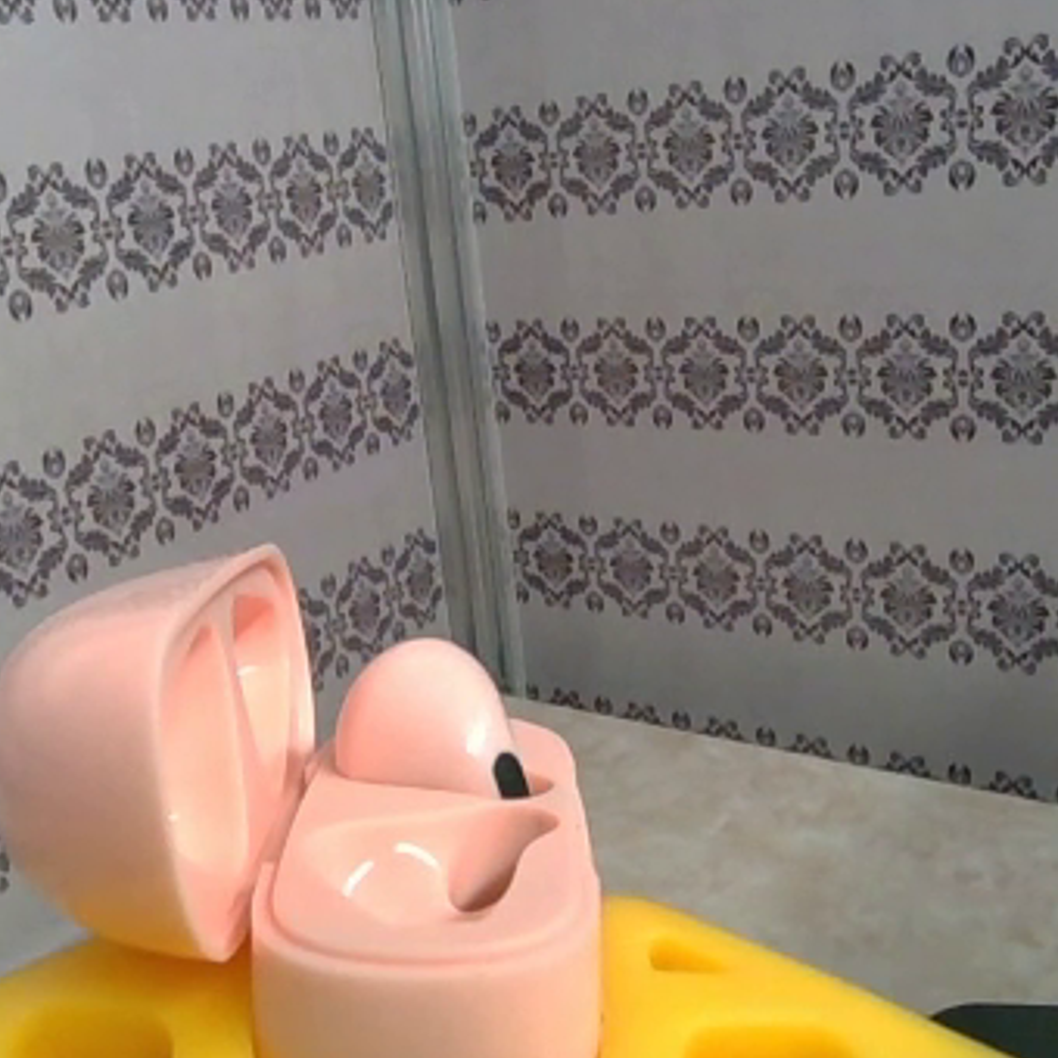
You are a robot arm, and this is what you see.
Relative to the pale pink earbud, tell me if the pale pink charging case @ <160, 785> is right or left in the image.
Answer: Left.
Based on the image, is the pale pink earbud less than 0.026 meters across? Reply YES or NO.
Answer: YES.
